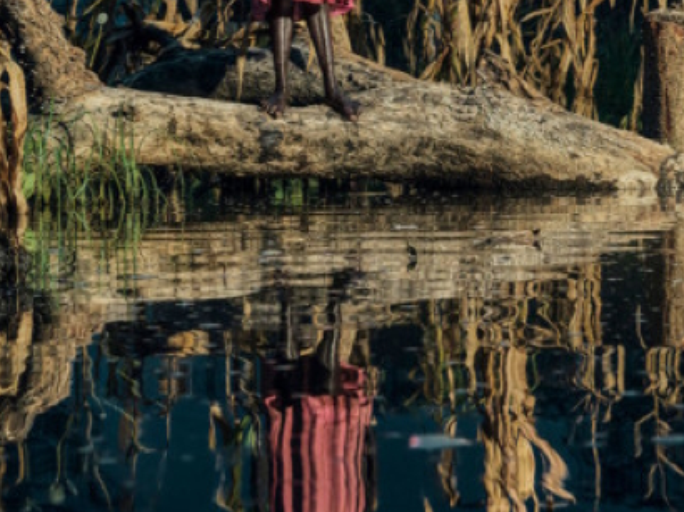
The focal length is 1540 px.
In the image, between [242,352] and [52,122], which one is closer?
[242,352]

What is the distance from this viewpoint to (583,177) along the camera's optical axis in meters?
7.84

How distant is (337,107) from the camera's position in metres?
7.55

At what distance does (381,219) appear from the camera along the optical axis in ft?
21.1

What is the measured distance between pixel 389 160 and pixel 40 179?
179 centimetres

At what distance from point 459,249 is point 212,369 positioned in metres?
2.26

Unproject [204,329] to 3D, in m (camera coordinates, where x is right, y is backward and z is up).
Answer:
(-0.30, -3.32, -0.16)

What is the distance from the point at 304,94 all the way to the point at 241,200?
65cm

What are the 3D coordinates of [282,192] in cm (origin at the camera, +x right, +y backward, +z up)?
(-33, -852, 35)

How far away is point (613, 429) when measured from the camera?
233 centimetres

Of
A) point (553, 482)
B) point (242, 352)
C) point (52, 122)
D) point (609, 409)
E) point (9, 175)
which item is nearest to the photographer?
point (553, 482)

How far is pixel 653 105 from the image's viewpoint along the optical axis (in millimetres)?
8562

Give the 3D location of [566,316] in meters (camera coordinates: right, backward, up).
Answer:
(0.50, -3.46, -0.13)

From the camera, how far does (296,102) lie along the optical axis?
7.86 meters

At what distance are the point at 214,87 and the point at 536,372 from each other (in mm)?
5718

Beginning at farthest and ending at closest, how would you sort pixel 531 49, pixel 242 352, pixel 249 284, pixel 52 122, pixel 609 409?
pixel 531 49 > pixel 52 122 > pixel 249 284 > pixel 242 352 > pixel 609 409

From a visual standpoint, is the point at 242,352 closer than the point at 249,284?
Yes

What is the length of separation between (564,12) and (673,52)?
2.34 feet

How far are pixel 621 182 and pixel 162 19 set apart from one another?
2.99 m

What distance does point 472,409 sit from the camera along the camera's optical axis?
2469 mm

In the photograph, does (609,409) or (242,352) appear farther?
(242,352)

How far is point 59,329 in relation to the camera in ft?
11.0

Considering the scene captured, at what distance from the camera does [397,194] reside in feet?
27.1
